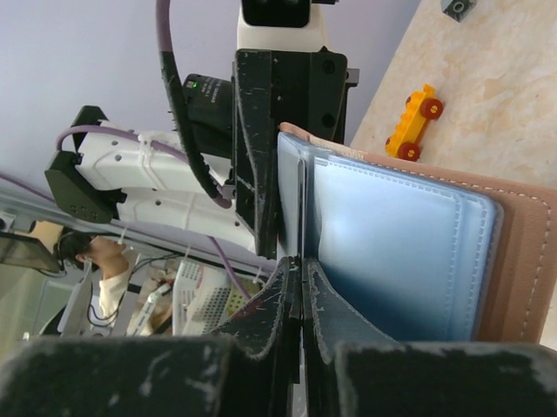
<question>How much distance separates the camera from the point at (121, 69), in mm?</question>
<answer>710 mm</answer>
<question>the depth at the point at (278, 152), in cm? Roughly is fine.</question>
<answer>19 cm</answer>
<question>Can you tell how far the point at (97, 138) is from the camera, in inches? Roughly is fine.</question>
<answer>16 in</answer>
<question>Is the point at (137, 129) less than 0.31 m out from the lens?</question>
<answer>no</answer>
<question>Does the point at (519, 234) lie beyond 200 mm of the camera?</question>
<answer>no</answer>
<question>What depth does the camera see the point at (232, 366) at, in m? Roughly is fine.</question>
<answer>0.03 m</answer>
